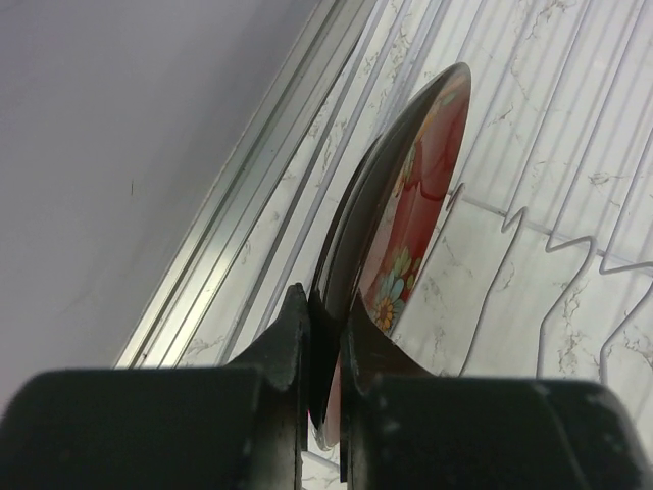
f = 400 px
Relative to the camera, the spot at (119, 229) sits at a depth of 21.9 cm.
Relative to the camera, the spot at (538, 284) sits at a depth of 24.7 cm.
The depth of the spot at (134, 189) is 21.4 cm.
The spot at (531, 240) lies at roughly 24.9 cm from the camera.
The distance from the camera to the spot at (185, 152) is 24.1 cm.
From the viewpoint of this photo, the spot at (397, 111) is 26.0 cm away.
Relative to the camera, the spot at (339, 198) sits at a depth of 25.7 cm.
